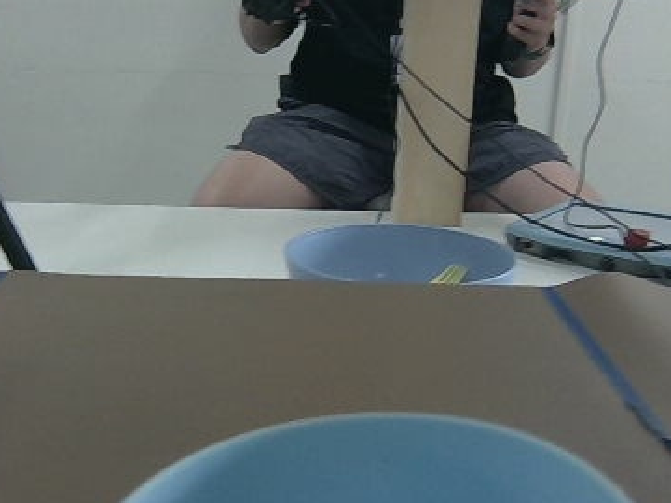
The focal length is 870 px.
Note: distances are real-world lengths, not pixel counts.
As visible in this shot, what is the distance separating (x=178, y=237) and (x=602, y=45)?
5.620 ft

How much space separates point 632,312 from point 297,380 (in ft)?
0.830

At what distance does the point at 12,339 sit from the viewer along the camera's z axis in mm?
505

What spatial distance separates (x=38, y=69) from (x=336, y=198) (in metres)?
1.303

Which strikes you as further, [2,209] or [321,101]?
[321,101]

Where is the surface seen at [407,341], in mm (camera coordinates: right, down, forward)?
(43, 55, 524)

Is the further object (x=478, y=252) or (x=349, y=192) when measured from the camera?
(x=349, y=192)

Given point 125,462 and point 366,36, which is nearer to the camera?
point 125,462

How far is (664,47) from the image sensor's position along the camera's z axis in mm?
2473

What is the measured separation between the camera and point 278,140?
1.443 metres

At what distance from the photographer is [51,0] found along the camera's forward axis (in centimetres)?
231.5

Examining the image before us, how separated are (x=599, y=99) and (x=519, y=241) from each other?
1549mm

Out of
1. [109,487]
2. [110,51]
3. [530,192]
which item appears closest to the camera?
[109,487]

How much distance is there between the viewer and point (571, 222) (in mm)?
1127

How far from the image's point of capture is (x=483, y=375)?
48.2 centimetres

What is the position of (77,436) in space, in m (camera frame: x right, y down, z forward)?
(-0.119, 0.086, 0.397)

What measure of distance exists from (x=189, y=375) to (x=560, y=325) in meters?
0.243

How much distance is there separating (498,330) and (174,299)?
0.712 ft

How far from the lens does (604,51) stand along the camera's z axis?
97.21 inches

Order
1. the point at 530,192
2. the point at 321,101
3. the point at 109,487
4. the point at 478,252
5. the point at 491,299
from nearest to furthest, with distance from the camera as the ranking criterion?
1. the point at 109,487
2. the point at 491,299
3. the point at 478,252
4. the point at 530,192
5. the point at 321,101

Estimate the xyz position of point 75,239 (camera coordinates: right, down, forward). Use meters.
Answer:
(-0.334, -0.016, 1.104)

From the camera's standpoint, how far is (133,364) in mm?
479

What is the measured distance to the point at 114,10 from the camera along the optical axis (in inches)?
91.85
